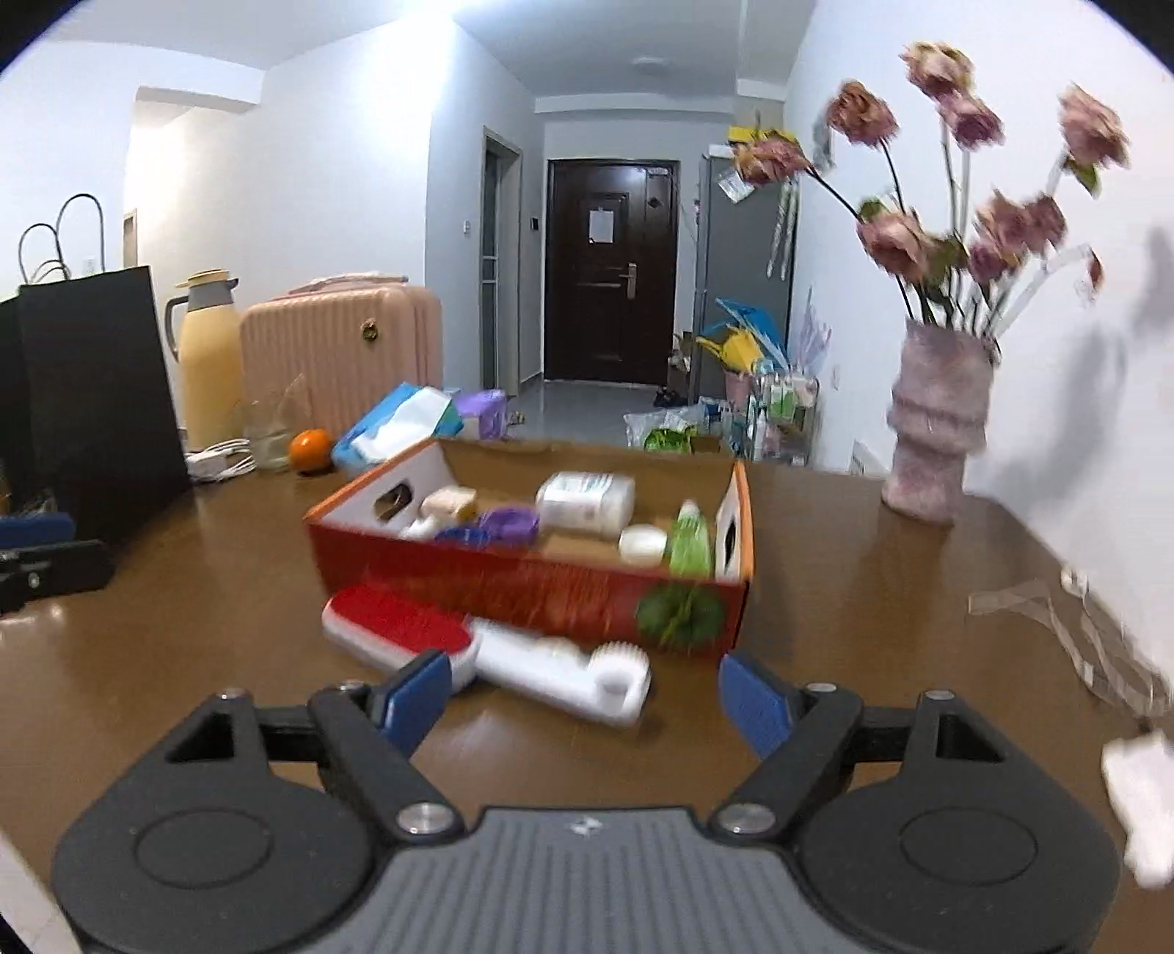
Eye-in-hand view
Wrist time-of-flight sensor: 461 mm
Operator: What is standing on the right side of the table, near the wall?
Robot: A vase of dried flowers
Operator: In the real world, how long is the white bottle at 585,501? [centimeters] Round it. Answer in JSON.
Robot: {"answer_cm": 9}
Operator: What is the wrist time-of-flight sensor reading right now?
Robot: The wrist time-of-flight sensor reads 461 mm.
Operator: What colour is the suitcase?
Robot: Pale pink
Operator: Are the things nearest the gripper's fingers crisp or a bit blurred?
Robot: A bit blurred
